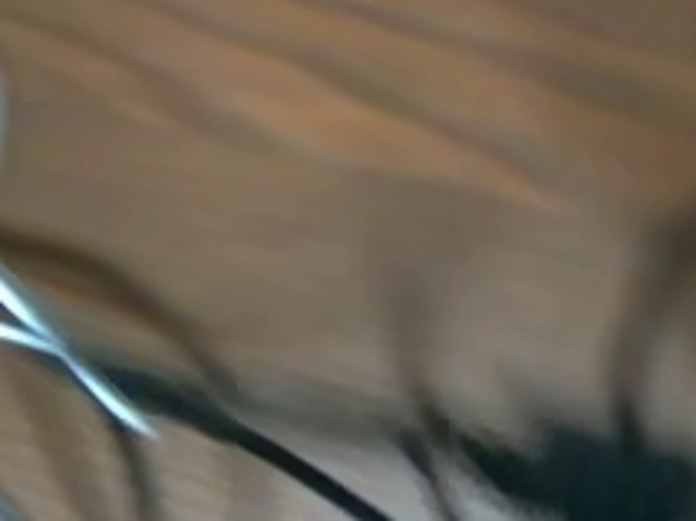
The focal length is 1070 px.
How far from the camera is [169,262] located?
10.00 inches

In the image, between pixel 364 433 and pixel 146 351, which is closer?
pixel 364 433

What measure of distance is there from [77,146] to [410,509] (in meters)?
0.120

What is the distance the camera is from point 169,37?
0.263 meters

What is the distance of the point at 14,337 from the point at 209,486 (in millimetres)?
65

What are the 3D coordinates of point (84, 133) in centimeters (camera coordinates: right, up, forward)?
(-6.3, 3.0, 26.8)

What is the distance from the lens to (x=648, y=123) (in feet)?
0.706

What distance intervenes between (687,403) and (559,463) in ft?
0.093

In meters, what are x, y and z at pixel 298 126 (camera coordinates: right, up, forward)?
(-0.010, 0.029, 0.246)

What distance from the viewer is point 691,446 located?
0.663 feet

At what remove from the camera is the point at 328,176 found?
0.241m

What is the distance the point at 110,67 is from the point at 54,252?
0.152 feet

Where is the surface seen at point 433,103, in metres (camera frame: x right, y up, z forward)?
(0.019, 0.033, 0.234)

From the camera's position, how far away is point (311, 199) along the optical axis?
24.2 cm

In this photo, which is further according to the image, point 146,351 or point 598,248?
point 146,351

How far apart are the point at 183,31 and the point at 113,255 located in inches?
2.16

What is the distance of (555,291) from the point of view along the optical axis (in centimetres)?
21.7

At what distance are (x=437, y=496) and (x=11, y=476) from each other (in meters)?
0.108

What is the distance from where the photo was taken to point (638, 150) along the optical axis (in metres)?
0.215

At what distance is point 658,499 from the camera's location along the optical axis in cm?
20.3
